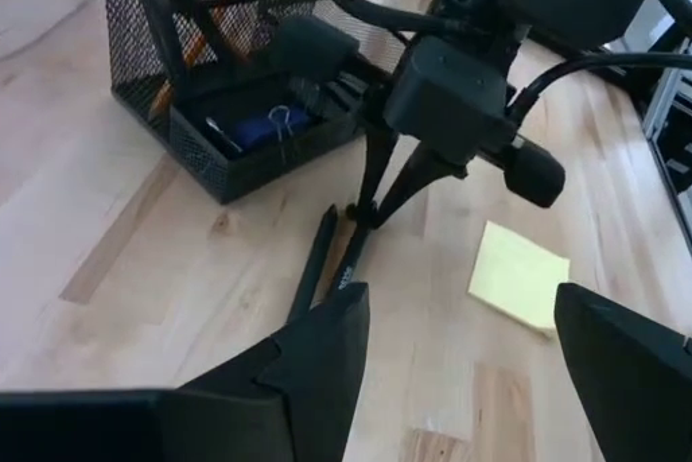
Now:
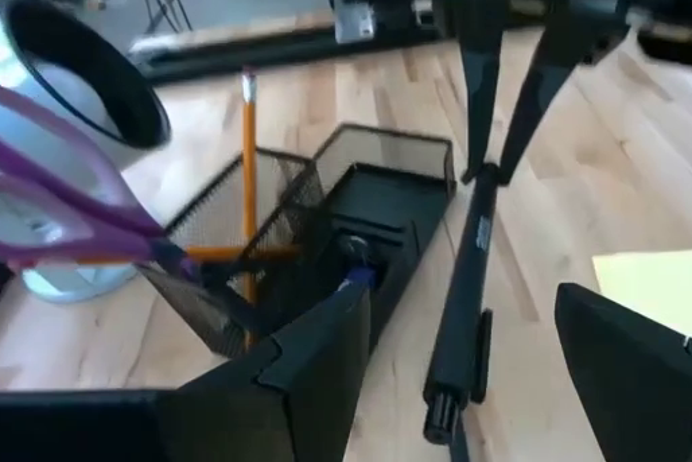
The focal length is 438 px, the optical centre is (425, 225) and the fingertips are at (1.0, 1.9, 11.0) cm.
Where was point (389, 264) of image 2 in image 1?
[326, 121]
